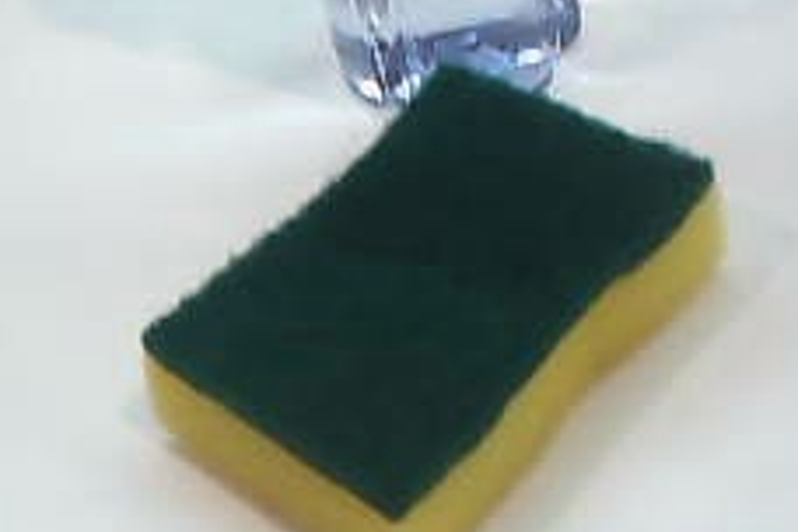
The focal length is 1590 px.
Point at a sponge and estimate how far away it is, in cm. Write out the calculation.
Pixel: (383, 362)
Edges: (250, 495), (597, 119)
Size in the image = √((597 − 250)² + (495 − 119)²) = 512 px
Actual size ≈ 10.6 cm
Depth = focal length × actual size / size in the image = 1590 × 10.6 / 512 = 32.9 cm
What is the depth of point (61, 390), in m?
0.36
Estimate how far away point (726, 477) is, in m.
0.30
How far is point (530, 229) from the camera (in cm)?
32.1
